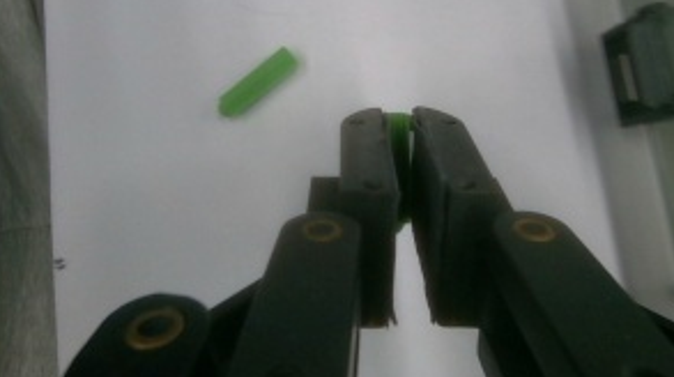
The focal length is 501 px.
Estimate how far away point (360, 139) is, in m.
0.088
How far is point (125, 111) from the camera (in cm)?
14.1
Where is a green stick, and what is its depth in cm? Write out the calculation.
Pixel: (256, 81)
Edges: (222, 113), (297, 53)
Size in the image = √((297 - 222)² + (113 - 53)²) = 96 px
Actual size ≈ 2.7 cm
Depth = focal length × actual size / size in the image = 501 × 2.7 / 96 = 14.1 cm
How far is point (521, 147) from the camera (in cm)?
13.9
